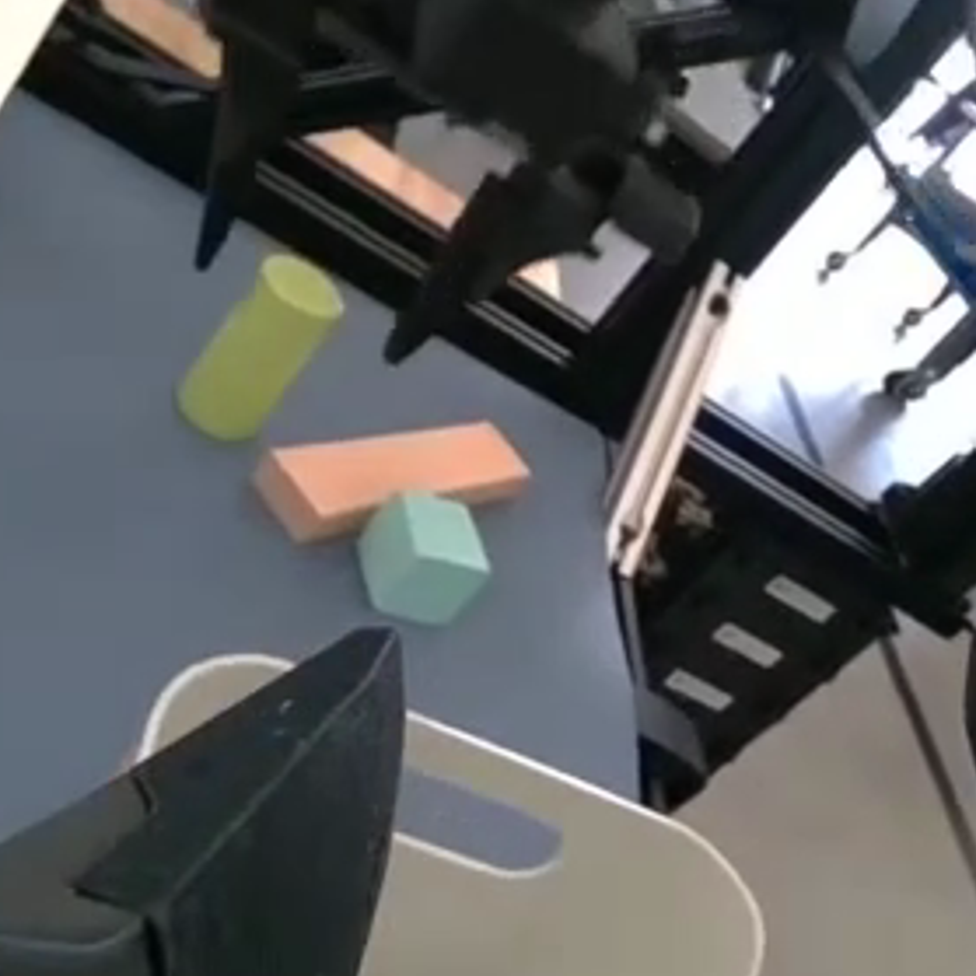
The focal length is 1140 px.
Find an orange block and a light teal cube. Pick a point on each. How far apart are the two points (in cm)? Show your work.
Orange block: pixel (327, 484), depth ≈ 37.2 cm
Light teal cube: pixel (428, 568), depth ≈ 35.9 cm
Difference in the image plane ≈ 4.4 cm
Depth difference = 37.2 - 35.9 = 1.3 cm
Distance = √(difference in the image plane² + depth difference²) = √(4.4² + 1.3²) = 4.6 cm
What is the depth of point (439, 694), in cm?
35.7
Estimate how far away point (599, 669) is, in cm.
41.8
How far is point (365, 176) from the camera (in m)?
0.557
